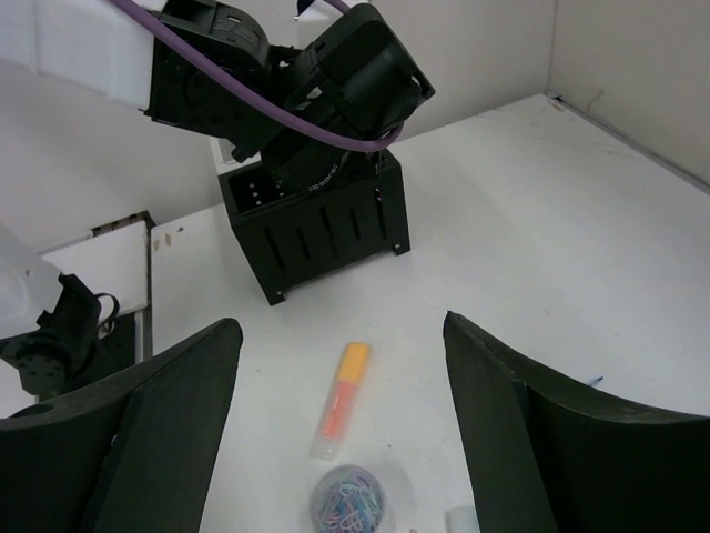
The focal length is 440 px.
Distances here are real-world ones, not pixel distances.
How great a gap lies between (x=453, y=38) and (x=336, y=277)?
0.440 meters

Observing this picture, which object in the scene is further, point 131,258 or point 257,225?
point 131,258

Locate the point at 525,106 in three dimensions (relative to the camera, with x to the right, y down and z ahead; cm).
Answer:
(28.6, -27.8, 74.1)

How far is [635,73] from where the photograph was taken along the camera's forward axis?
2.015ft

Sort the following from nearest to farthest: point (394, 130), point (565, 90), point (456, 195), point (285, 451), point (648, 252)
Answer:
point (394, 130) < point (285, 451) < point (648, 252) < point (456, 195) < point (565, 90)

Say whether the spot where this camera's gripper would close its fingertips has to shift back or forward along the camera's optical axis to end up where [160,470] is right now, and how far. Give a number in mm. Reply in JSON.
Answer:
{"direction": "back", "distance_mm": 60}

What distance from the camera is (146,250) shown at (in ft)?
2.105

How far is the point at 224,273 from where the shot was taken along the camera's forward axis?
1.912 ft

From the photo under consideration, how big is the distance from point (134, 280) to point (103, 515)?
0.593m

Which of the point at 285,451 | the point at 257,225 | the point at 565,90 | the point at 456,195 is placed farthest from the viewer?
the point at 565,90

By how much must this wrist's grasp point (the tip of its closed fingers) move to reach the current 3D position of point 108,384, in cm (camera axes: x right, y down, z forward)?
(-4.6, 0.5, -6.0)

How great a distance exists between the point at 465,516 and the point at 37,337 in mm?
390

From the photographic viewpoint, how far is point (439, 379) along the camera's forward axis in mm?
428

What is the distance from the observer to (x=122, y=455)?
7.5 cm

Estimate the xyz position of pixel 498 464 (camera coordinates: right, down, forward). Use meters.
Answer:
(0.031, 0.042, 0.094)

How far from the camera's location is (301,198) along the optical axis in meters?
0.449

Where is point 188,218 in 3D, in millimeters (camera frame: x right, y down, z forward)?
(-264, -80, 683)

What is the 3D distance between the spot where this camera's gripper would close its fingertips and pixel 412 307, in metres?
0.353

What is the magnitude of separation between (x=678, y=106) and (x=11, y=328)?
2.573 feet

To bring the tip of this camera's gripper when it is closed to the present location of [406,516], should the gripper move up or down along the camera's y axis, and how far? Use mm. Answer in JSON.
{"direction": "down", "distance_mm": 180}

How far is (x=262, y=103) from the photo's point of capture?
0.253 meters

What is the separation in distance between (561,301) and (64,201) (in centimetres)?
70.4

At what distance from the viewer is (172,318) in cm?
54.5

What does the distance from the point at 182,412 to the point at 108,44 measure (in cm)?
21.9

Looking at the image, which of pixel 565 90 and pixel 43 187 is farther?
pixel 565 90

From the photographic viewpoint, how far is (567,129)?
26.61 inches

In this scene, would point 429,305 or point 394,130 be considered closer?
point 394,130
